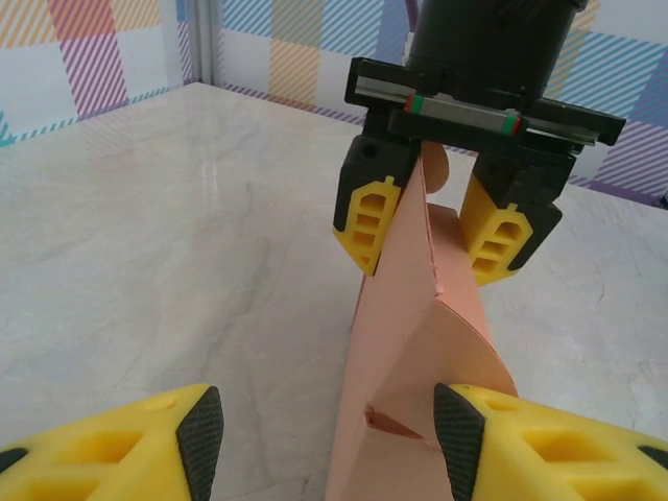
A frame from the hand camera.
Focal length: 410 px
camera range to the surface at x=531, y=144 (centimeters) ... 15.2
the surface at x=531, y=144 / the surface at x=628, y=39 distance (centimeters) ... 49.2
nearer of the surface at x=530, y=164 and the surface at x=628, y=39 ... surface at x=530, y=164
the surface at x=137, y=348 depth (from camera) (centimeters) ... 24.8
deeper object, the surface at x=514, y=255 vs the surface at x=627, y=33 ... surface at x=627, y=33
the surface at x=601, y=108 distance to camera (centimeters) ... 53.5
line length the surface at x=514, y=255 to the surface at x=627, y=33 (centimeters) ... 48.9
